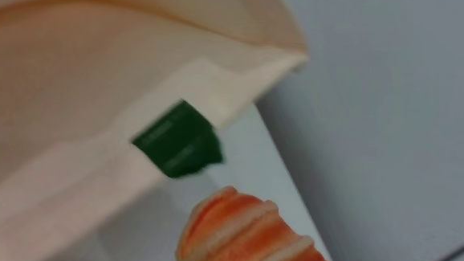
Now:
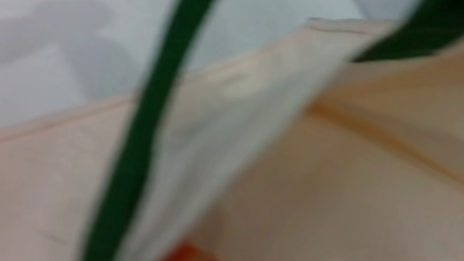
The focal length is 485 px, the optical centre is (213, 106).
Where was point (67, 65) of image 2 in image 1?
out of view
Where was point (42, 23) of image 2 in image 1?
out of view
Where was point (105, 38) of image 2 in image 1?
out of view
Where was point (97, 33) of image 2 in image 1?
out of view
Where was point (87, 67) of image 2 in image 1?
out of view
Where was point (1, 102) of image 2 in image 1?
out of view
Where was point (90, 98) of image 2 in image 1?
out of view
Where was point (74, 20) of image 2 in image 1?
out of view
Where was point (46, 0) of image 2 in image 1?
out of view
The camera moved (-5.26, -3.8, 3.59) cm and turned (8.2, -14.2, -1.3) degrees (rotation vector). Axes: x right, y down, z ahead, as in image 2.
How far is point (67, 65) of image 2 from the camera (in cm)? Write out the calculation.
Match in image 1: out of view, so can't triangulate
Estimated depth ≈ 37.8 cm
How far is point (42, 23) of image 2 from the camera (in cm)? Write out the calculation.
Match in image 1: out of view, so can't triangulate
Estimated depth ≈ 40.3 cm
